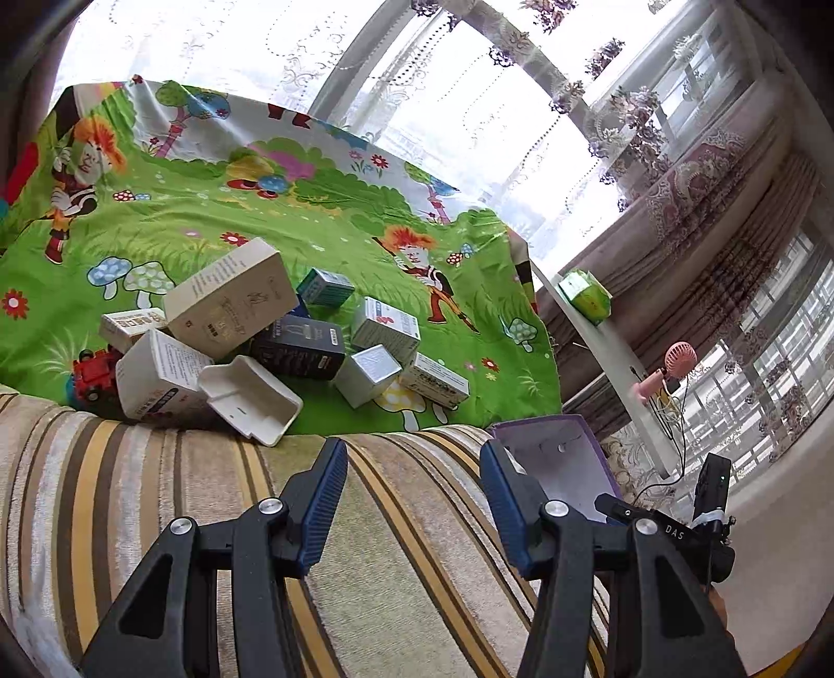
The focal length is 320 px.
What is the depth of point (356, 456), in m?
0.193
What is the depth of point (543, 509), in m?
0.073
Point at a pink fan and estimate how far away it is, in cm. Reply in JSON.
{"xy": [677, 359], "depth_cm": 56.0}
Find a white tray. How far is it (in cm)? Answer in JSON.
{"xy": [250, 399], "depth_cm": 21.3}
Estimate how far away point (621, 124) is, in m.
0.587
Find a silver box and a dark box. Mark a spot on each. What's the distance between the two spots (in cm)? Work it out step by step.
Silver box: at (367, 373), depth ≈ 27.1 cm
Dark box: at (302, 346), depth ≈ 24.9 cm
Gap across the image ≈ 5.5 cm
Depth gap = 27.1 − 24.9 = 2.2 cm
Distance = √(gap across the image² + depth gap²) = √(5.5² + 2.2²) = 5.9 cm
